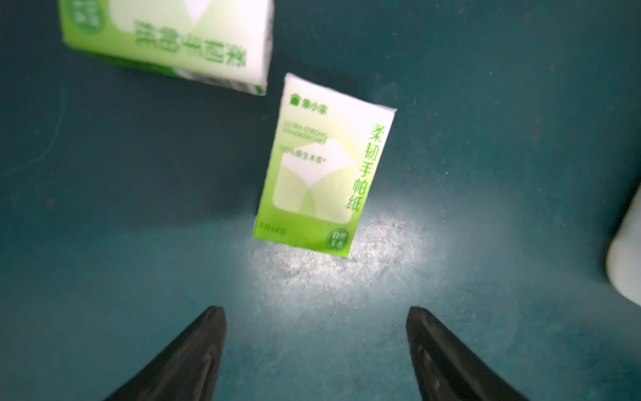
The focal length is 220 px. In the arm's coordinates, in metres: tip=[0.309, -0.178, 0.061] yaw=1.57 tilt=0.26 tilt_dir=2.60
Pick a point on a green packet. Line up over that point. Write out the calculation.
Green packet: at (332, 130)
Spot straight below the gripper: (307, 260)
Gap right in the picture ~ 0.010 m
Gap up in the picture ~ 0.074 m
Picture right, in the arm's axes = (cos(yaw), sin(yaw)) = (cos(1.57), sin(1.57)) = (0.001, 1.000)
Picture up, in the arm's axes = (-sin(yaw), cos(yaw)) = (-1.000, 0.001)
Move = gap right * picture right + gap up * picture up = 0.010 * (0.001, 1.000) + 0.074 * (-1.000, 0.001) = (-0.074, 0.010) m
Goal = tip + move = (0.309, -0.178) + (-0.074, 0.010) = (0.235, -0.168) m
Distance to move = sqrt((-0.074)**2 + 0.010**2) = 0.075 m
Lined up before the move (within 0.02 m)? 0.075 >= 0.02, so no
